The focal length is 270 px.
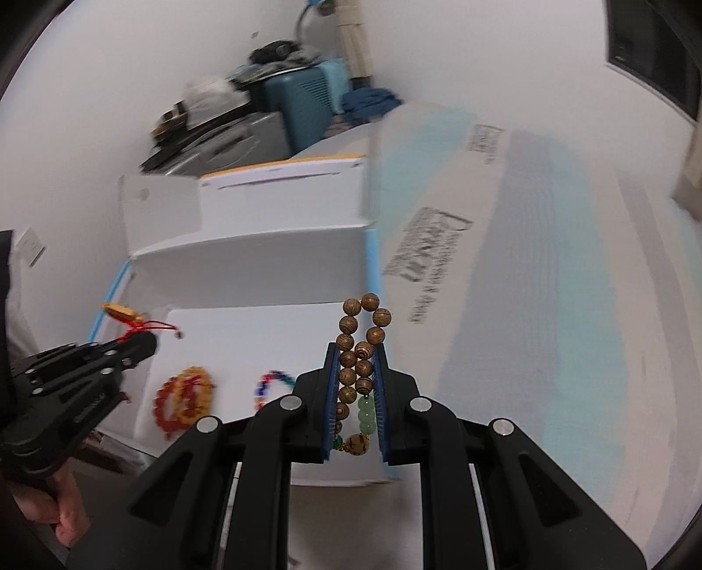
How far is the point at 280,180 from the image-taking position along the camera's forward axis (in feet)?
1.547

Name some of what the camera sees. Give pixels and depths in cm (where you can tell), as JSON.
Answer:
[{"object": "box", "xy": [246, 263], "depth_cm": 30.5}, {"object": "wooden bead bracelet", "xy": [362, 342]}]

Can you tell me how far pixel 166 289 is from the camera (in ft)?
1.082

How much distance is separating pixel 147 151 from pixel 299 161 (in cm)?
61.8

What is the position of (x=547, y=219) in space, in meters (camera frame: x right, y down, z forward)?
(0.410, -0.142, 0.471)

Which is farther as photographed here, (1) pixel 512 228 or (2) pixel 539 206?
(2) pixel 539 206

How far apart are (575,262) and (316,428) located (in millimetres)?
531

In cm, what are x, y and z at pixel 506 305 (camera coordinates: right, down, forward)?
(20.7, 2.8, 34.0)

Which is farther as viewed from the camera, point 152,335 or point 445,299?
point 445,299

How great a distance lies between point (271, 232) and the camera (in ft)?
0.908

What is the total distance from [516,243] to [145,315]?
62.2 cm

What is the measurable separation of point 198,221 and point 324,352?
394 millimetres

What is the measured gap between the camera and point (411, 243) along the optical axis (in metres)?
0.440

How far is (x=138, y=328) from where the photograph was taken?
15.4 centimetres

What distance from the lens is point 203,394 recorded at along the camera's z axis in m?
0.267

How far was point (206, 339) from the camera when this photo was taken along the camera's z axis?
32.9 cm

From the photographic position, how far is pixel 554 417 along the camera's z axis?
0.736ft

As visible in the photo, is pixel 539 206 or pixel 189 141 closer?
pixel 539 206
